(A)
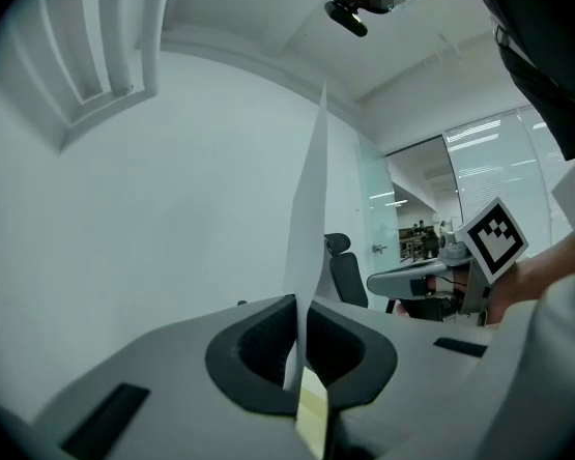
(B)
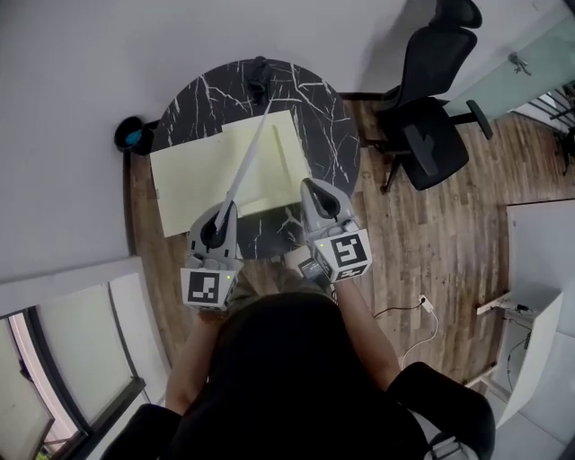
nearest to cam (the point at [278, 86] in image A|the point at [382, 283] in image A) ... point at [382, 283] in image A
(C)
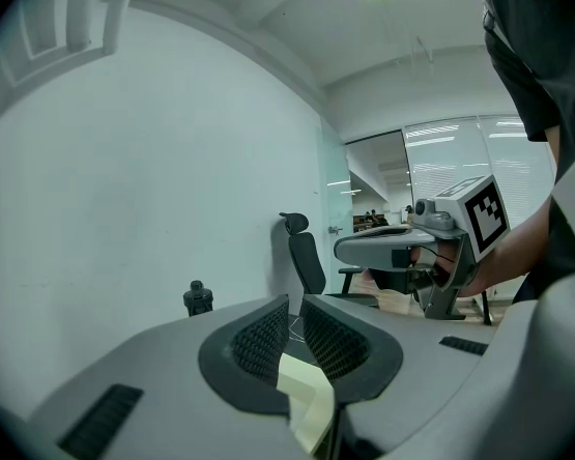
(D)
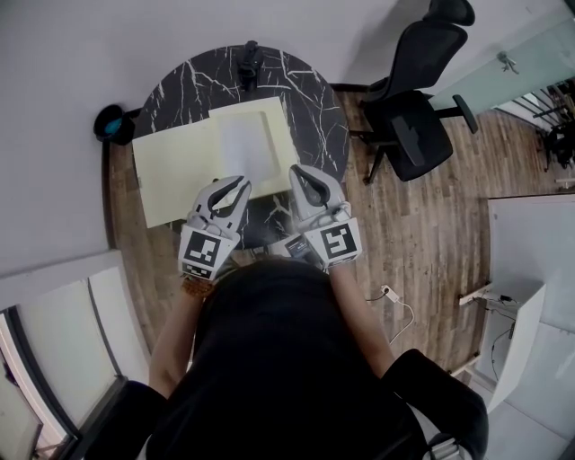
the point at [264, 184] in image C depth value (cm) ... 116.6
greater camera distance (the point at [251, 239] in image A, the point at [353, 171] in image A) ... point at [353, 171] in image A
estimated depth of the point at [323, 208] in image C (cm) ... 183.9
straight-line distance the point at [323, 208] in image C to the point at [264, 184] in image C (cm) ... 90.6
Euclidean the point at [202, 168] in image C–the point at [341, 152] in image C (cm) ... 228.1
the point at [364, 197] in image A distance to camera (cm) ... 178.6
